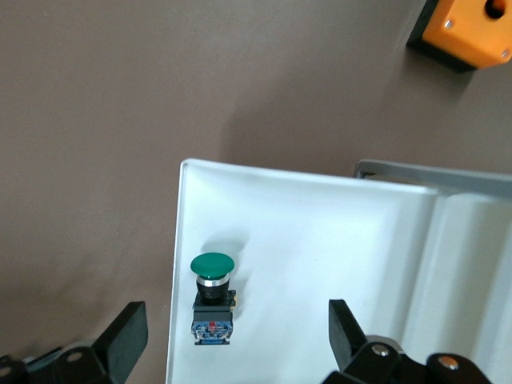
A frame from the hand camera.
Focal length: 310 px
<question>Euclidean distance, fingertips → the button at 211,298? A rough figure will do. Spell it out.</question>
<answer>four inches</answer>
